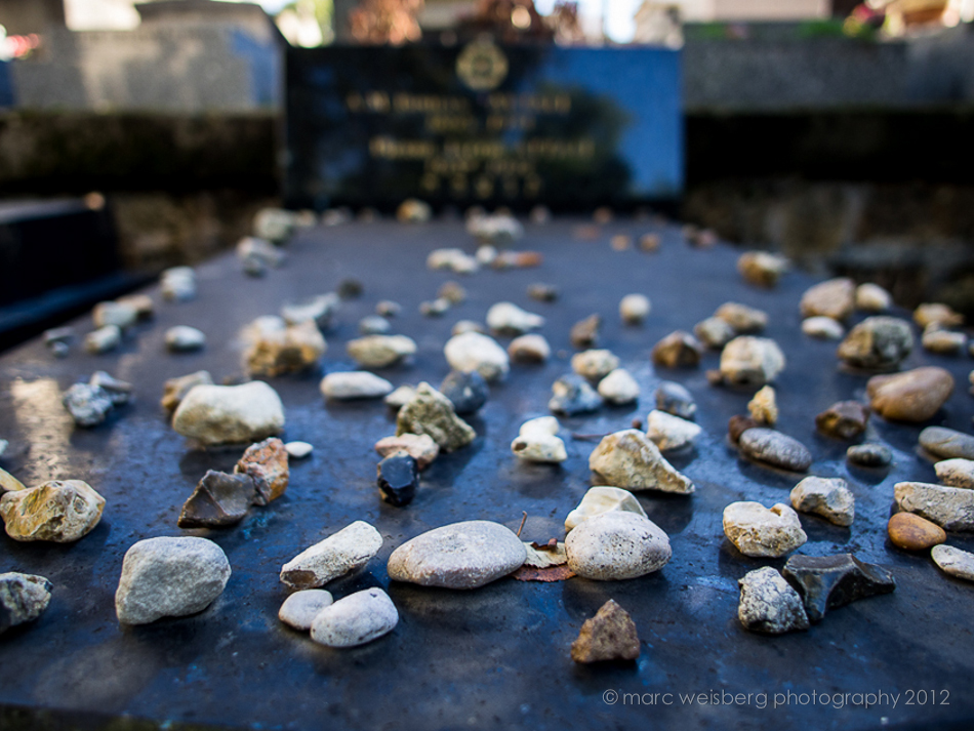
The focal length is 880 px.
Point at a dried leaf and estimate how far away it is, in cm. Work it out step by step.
Position in the image: (543, 573)
Opposite edges: (511, 574), (574, 572)
Apparent size = √((574 − 511)² + (574 − 572)²) = 63 px
Real size ≈ 2.8 cm
Depth = focal length × real size ÷ apparent size = 880 × 2.8 ÷ 63 = 39.1 cm
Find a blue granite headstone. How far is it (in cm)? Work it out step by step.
Position in the image: (482, 125)
Opposite edges: (288, 125), (682, 125)
Apparent size = 682 − 288 = 394 px
Real size ≈ 65.9 cm
Depth = focal length × real size ÷ apparent size = 880 × 65.9 ÷ 394 = 147.2 cm
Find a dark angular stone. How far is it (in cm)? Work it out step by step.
Position in the image: (835, 581)
Opposite edges: (788, 581), (895, 581)
Apparent size = 895 − 788 = 107 px
Real size ≈ 4.4 cm
Depth = focal length × real size ÷ apparent size = 880 × 4.4 ÷ 107 = 36.2 cm
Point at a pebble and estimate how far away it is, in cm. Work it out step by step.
Position in the image: (458, 556)
Opposite edges: (389, 565), (524, 547)
Apparent size = √((524 − 389)² + (565 − 547)²) = 136 px
Real size ≈ 5.9 cm
Depth = focal length × real size ÷ apparent size = 880 × 5.9 ÷ 136 = 38.2 cm
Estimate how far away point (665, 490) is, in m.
0.451
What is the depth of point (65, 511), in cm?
40.6
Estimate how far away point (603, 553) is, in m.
0.381
